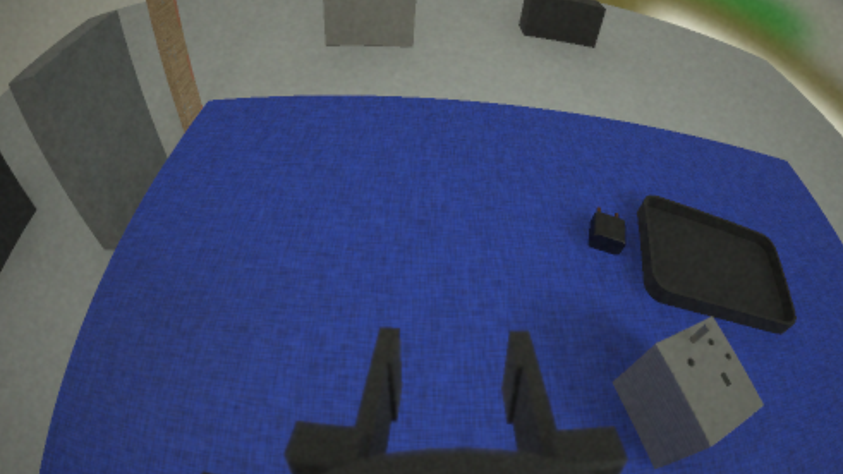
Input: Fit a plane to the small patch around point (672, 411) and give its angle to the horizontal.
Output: approx. 90 deg
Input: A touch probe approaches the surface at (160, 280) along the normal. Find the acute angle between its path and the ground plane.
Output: approx. 90 deg
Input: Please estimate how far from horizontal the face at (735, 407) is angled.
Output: approx. 0 deg
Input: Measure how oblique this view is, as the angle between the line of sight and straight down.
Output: approx. 41 deg
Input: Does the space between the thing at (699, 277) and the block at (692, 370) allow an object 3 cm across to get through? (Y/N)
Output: Y
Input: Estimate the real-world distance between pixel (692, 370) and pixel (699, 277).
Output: approx. 17 cm
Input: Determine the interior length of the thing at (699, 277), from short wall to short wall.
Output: approx. 18 cm
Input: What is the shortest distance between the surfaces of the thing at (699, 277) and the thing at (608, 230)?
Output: approx. 2 cm
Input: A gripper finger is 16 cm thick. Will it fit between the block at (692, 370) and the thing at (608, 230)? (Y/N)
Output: N
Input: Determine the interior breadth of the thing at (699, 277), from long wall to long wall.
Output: approx. 12 cm
